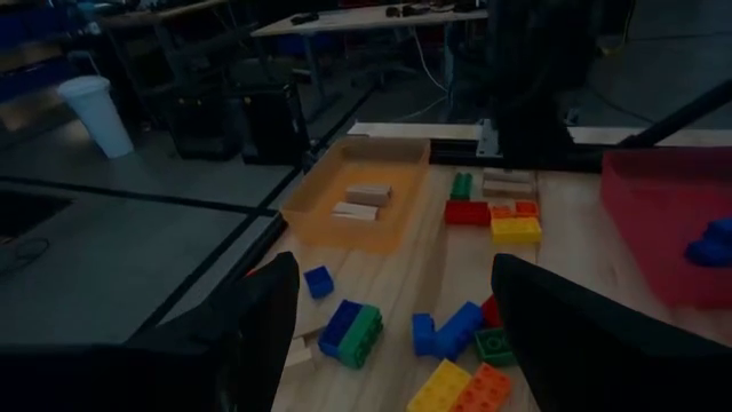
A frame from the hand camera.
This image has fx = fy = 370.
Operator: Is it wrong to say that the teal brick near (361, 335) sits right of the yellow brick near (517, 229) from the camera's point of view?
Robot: Yes
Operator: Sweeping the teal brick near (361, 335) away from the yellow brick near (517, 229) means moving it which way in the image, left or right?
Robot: Left
